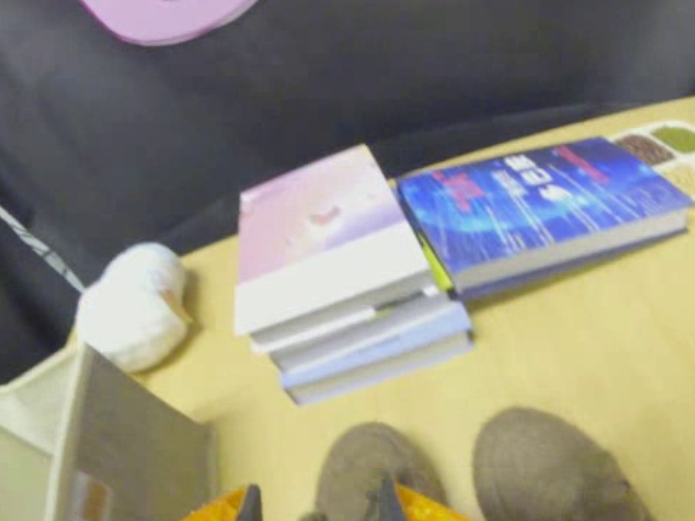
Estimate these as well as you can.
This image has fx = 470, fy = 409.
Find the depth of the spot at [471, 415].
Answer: 33.0 cm
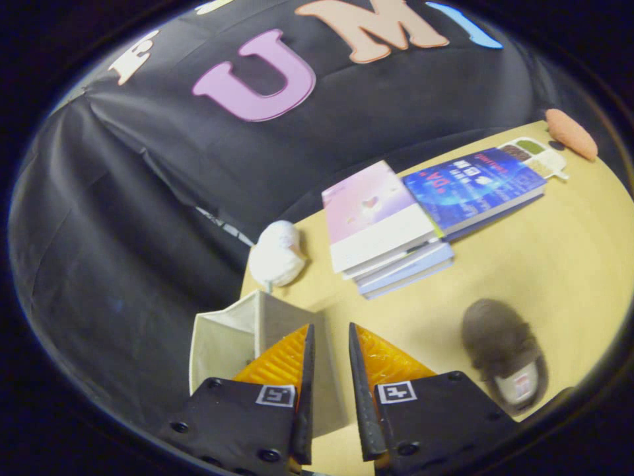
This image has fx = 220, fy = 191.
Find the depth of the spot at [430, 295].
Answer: 29.5 cm
